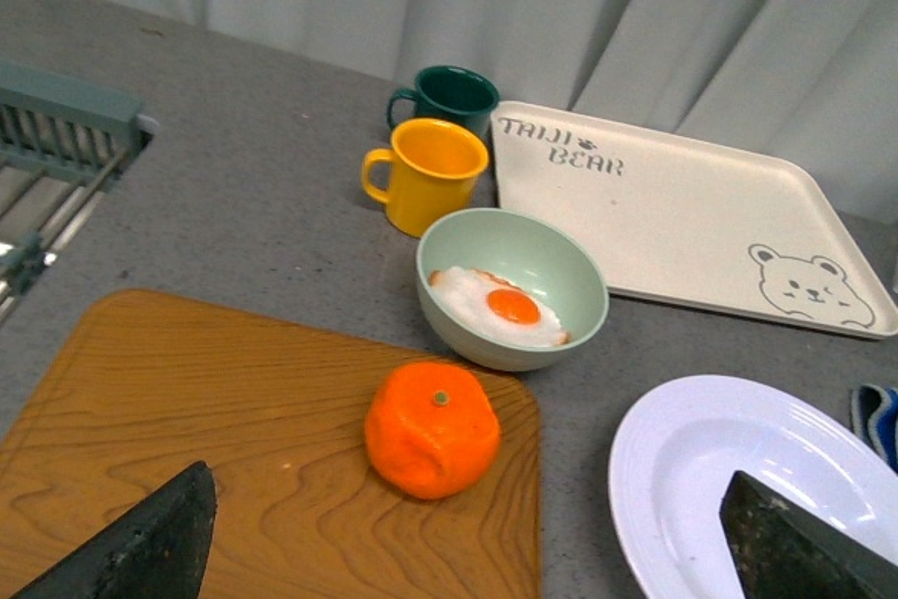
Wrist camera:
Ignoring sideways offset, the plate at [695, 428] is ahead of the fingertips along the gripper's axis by 25.2 cm.
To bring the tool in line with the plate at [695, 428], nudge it right.
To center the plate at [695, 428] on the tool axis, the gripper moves 18.1 cm to the right and 16.5 cm down.
